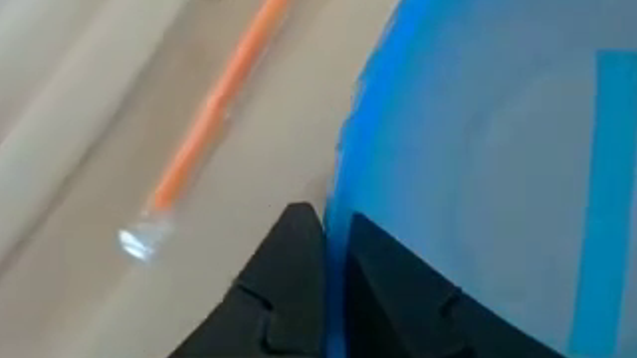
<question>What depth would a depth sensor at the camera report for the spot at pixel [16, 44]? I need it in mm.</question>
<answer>292 mm.</answer>
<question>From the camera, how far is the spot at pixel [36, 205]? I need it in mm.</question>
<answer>277 mm.</answer>
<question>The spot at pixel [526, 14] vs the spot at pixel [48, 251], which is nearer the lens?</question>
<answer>The spot at pixel [526, 14].</answer>
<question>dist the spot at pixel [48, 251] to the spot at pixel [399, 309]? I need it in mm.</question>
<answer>236 mm.</answer>
